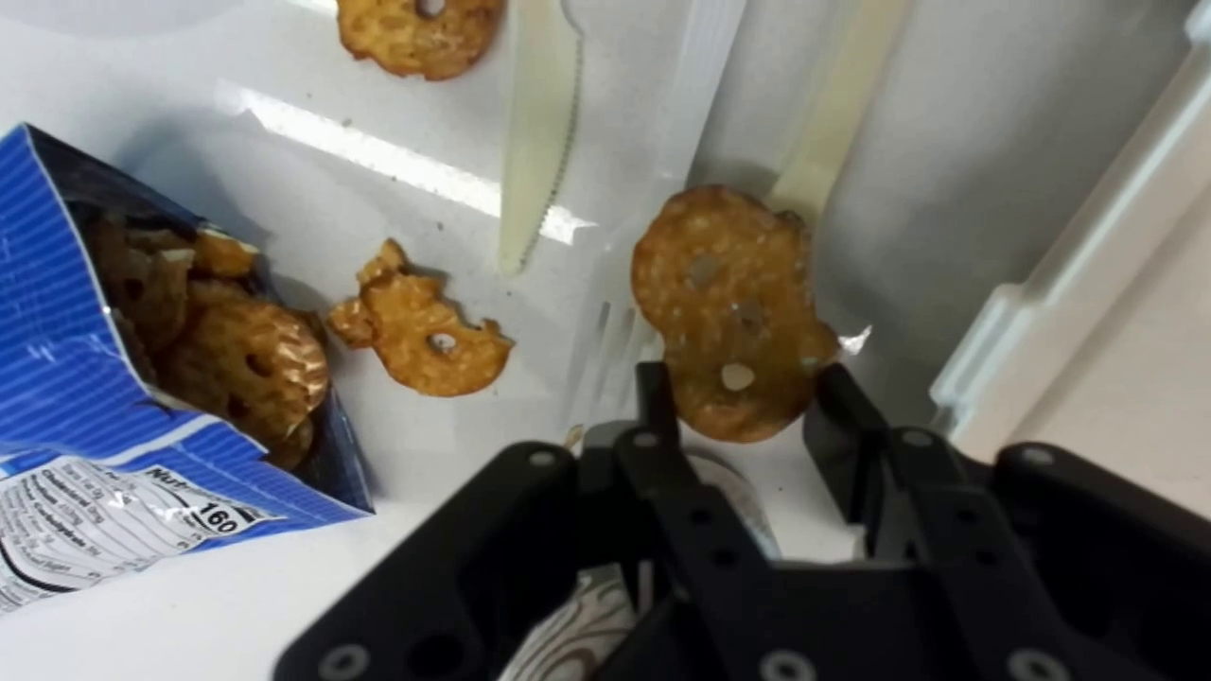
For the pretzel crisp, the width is 1.4 inches.
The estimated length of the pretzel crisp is 2.4 inches.
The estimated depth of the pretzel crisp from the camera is 6.2 inches.
